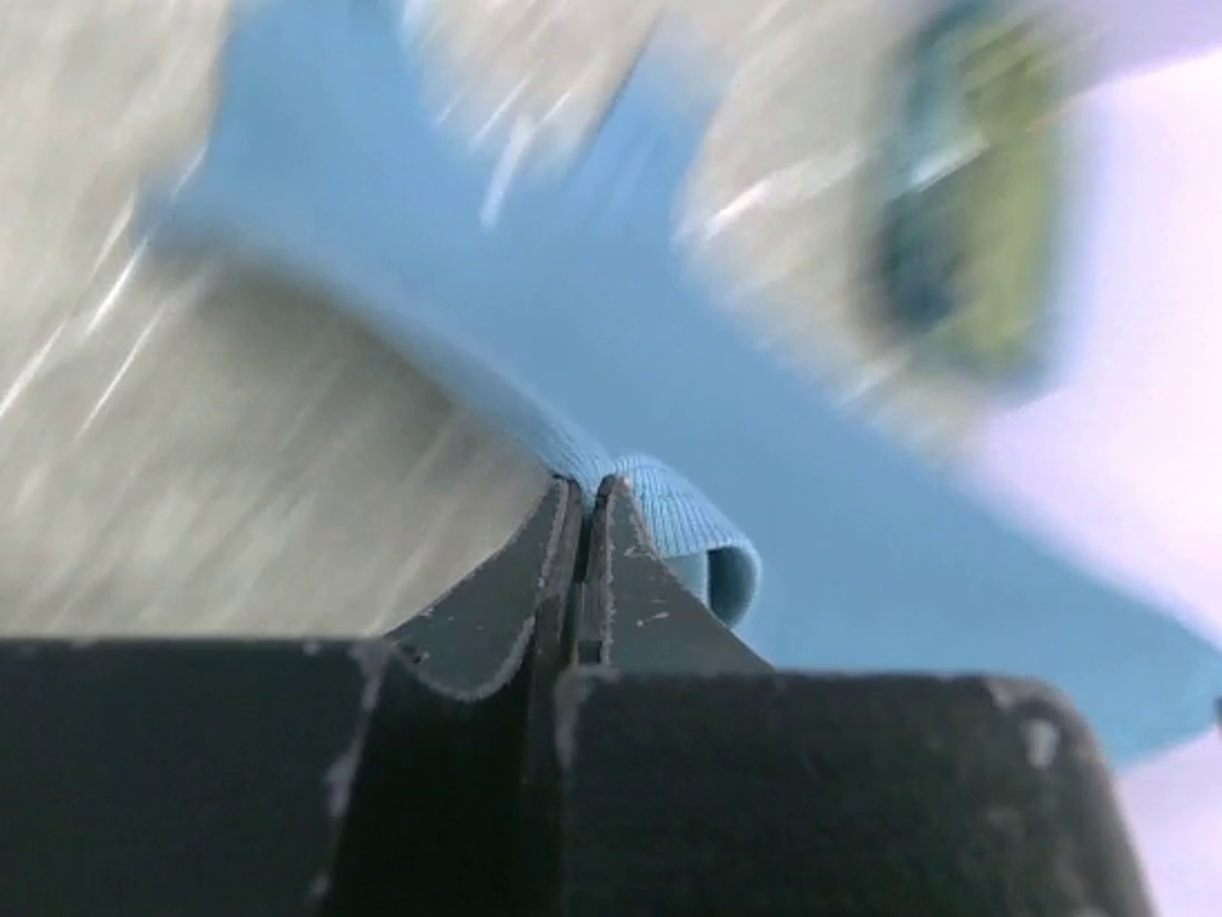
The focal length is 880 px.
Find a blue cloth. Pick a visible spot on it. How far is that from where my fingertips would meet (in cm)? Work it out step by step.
Where the fingertips would meet: pixel (595, 498), depth ≈ 14.9 cm
Blue cloth: pixel (540, 277), depth ≈ 51.6 cm
Forward = object depth − fingertip depth = 51.6 − 14.9 = 36.7 cm
Right of the fingertips ≈ -4.7 cm
Down from the fingertips ≈ -8.6 cm
Total distance = √(forward² + right² + down²) = √(36.7² + (-4.7)² + (-8.6)²) = 38.0 cm
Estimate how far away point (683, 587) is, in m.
0.10
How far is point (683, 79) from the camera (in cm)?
63.9
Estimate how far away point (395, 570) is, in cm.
48.3
